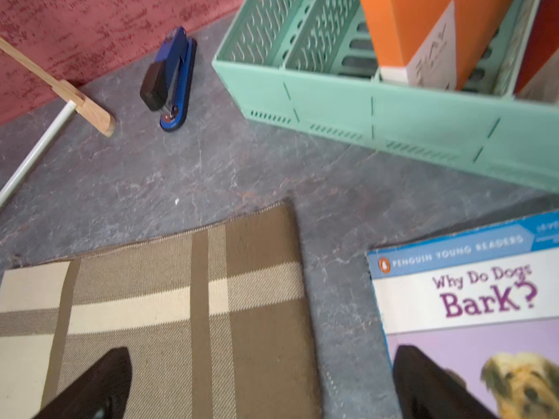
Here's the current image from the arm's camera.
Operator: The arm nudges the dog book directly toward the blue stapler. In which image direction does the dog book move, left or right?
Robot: left
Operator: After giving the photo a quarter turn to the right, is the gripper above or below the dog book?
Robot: above
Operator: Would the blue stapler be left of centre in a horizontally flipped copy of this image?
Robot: no
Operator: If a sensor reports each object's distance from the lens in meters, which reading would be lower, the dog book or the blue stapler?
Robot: the dog book
